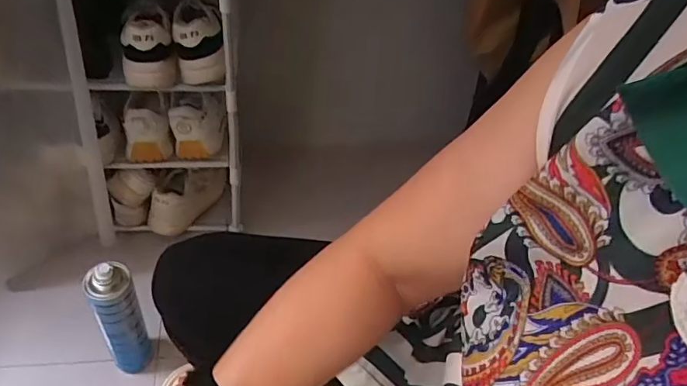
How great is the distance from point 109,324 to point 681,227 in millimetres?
696

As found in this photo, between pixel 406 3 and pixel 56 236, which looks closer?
pixel 56 236

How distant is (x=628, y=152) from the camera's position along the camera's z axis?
0.190 meters

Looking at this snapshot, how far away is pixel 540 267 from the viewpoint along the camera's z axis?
0.755 feet

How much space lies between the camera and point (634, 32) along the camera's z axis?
202 mm

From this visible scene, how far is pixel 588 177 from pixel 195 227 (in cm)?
88.2

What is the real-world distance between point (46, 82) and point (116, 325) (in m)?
0.372

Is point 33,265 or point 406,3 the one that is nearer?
point 33,265

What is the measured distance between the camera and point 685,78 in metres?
0.168

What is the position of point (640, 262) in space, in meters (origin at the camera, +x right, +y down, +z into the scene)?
(0.109, 0.026, 0.193)

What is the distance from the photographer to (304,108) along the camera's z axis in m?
1.253

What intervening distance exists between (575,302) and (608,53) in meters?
0.102

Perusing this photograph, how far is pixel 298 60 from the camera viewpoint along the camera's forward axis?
1074 millimetres

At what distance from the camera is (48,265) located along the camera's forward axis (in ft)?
2.788

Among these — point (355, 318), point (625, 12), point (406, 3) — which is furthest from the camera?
point (406, 3)

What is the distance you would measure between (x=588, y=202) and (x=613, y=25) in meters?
0.072

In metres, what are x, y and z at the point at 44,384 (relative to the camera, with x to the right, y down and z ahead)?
(-0.478, 0.306, 0.759)

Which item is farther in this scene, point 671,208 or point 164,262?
point 164,262

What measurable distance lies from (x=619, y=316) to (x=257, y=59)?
3.158ft

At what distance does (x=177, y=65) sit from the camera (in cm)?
72.5

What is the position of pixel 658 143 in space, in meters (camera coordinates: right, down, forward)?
(0.104, -0.016, 0.174)

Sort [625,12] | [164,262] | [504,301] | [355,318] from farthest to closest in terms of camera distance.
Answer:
[164,262]
[355,318]
[504,301]
[625,12]

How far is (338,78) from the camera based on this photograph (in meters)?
1.174
